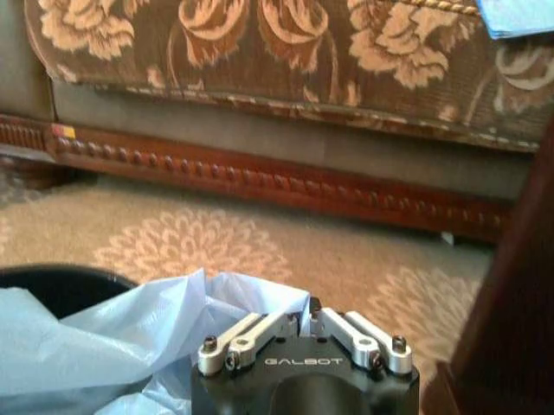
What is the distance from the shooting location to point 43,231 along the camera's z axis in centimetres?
65.8

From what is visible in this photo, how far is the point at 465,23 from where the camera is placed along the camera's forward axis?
0.512 metres

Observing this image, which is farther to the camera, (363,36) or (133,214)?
(133,214)

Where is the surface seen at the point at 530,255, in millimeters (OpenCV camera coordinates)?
(283, 37, 315)

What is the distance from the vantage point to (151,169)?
707 mm

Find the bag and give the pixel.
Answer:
[131, 333]

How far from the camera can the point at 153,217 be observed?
749mm

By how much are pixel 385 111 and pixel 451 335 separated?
361mm

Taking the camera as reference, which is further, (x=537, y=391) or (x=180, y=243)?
(x=180, y=243)

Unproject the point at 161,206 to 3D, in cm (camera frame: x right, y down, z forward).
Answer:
(-33.4, -1.3, 79.1)

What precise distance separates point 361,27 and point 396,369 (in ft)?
1.682

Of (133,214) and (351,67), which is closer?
(351,67)

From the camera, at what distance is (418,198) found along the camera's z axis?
2.260 ft

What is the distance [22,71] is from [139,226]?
14.66 inches

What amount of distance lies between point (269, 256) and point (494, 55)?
543mm

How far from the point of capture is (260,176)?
2.272ft

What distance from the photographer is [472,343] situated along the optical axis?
0.374m

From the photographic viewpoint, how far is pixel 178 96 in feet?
1.954
